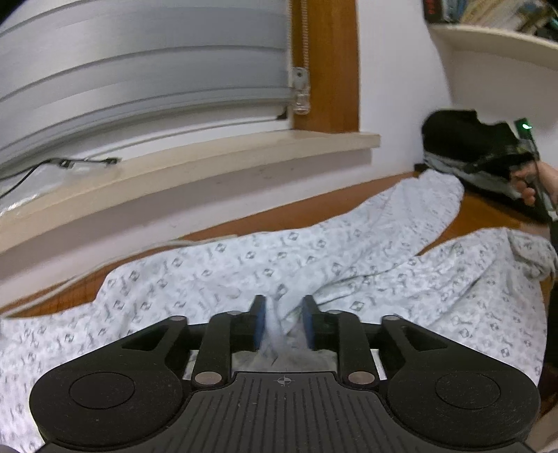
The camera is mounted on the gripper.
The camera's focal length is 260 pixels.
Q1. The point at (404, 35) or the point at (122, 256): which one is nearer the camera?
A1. point at (122, 256)

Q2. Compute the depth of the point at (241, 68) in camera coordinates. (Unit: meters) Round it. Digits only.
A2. 0.37

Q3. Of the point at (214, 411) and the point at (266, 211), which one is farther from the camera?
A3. point at (266, 211)

